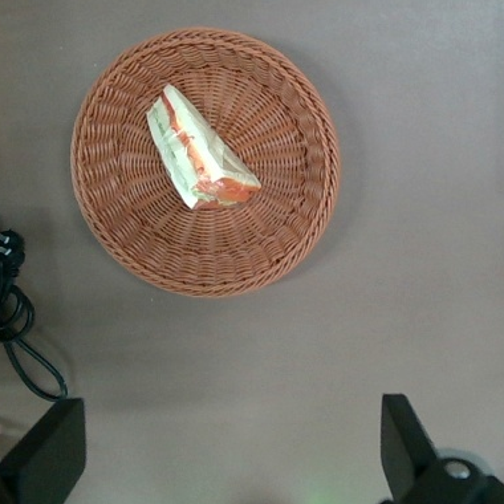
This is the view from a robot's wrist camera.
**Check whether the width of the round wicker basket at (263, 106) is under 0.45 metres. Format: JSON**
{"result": true}

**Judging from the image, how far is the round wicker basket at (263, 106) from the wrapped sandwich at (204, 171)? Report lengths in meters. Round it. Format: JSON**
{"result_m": 0.13}

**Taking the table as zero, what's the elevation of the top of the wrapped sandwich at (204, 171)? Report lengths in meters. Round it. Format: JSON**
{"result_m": 0.13}

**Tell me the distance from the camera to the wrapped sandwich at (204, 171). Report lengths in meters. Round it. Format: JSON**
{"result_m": 0.49}

